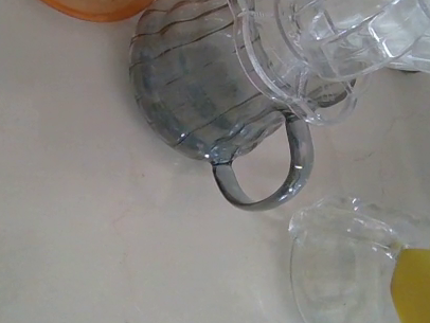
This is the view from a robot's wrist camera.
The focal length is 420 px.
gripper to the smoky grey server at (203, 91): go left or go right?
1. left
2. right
2
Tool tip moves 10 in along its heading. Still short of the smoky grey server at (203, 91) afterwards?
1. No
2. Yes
1
